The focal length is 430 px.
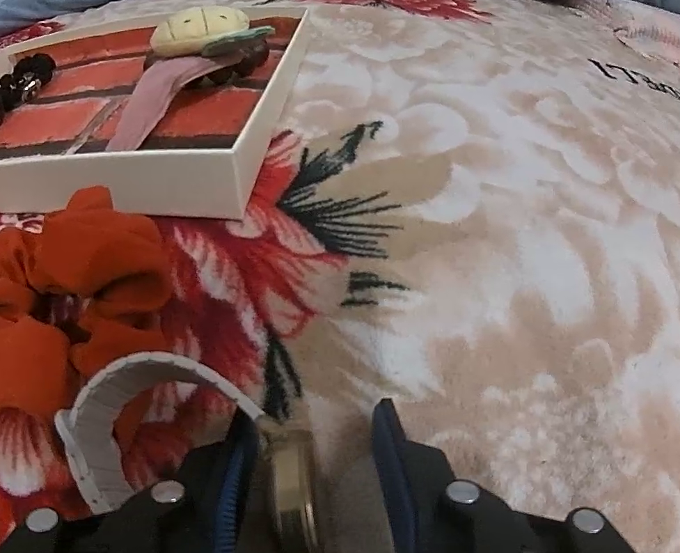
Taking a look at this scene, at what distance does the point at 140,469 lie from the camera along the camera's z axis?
0.348 ft

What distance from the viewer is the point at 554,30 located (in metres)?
0.453

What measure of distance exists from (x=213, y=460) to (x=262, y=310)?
70mm

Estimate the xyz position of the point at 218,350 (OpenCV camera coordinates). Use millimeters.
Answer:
(-40, 24, 136)

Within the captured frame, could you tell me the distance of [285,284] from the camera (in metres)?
0.154

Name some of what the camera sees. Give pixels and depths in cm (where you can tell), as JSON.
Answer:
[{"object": "orange scrunchie", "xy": [60, 301]}, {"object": "white-strapped watch", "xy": [295, 504], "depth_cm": 7.1}, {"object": "tray", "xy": [68, 183], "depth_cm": 15.6}]

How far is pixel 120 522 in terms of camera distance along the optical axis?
0.197 ft

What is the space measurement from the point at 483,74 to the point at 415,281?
0.690 feet

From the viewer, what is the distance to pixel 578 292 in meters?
0.150

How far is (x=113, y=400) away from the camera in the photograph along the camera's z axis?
100 mm

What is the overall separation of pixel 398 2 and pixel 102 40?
33.6cm

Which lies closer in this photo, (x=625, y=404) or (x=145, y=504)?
(x=145, y=504)

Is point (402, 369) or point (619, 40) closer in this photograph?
point (402, 369)

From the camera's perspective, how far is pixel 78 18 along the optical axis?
0.486 m

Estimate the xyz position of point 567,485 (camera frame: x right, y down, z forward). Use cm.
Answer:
(6.8, 6.0, 10.3)

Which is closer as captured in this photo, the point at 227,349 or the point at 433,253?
the point at 227,349

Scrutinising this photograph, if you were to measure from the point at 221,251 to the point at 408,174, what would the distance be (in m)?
0.095

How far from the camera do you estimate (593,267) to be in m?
0.159
